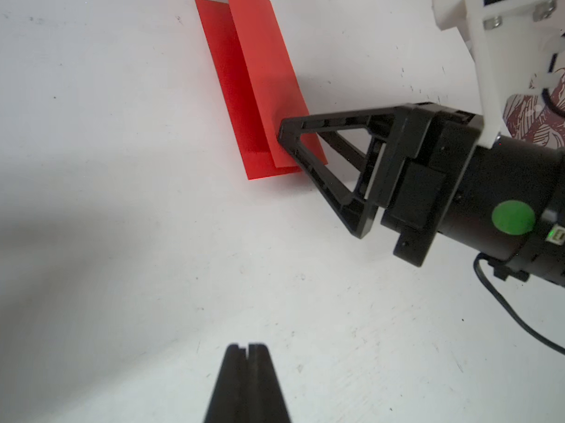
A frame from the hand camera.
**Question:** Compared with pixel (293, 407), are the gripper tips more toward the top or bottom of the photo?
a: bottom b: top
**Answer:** b

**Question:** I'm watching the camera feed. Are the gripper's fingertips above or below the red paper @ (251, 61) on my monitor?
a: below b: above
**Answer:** a

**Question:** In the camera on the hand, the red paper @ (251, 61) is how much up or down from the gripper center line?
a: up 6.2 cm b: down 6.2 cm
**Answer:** a

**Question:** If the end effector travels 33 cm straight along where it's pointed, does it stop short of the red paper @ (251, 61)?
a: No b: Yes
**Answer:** a

